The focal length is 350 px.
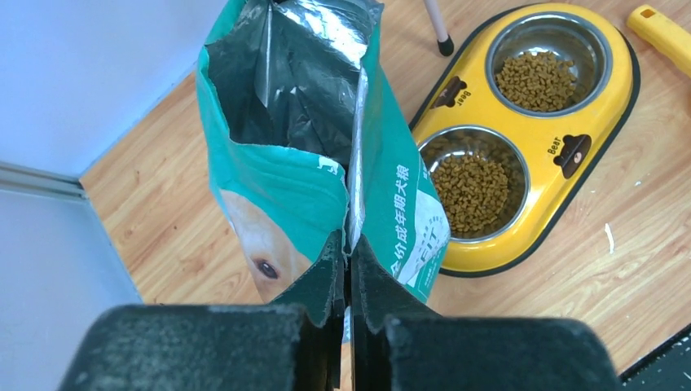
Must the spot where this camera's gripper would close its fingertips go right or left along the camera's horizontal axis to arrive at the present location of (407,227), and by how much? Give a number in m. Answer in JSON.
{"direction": "right", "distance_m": 0.030}

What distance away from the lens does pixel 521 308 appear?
410 millimetres

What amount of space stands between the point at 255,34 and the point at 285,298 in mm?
152

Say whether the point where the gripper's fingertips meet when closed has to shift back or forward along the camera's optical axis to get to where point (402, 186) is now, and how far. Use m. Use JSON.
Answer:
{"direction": "forward", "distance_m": 0.033}

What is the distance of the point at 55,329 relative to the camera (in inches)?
17.68

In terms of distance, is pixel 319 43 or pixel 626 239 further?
pixel 626 239

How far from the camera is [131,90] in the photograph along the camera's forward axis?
1.899ft

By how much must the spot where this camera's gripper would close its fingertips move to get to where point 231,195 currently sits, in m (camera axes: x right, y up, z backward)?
(-0.058, 0.019, -0.023)

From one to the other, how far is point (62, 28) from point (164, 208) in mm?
272

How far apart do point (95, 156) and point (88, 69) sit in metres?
0.183

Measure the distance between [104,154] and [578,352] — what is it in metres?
0.746

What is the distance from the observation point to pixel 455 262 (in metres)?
0.420

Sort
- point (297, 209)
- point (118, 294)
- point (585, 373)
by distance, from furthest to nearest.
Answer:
point (118, 294) > point (297, 209) > point (585, 373)

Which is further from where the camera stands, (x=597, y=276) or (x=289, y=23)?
(x=597, y=276)

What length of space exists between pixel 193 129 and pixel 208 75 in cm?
45.3

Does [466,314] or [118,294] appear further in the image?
[118,294]

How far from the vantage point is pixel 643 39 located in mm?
423

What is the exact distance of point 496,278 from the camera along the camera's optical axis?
422mm

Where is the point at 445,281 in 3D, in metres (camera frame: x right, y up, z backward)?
(0.116, -0.102, -0.436)

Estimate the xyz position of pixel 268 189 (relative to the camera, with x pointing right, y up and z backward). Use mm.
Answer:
(-35, 4, -149)

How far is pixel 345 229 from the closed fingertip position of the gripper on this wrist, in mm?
18

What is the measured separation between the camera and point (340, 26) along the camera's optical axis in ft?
0.583

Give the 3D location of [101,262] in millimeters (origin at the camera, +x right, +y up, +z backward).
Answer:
(-415, -105, -577)

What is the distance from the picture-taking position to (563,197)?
40.9 cm

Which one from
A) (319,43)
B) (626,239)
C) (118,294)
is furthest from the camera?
(118,294)

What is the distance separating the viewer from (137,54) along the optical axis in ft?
1.774

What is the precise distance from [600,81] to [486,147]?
0.139 metres
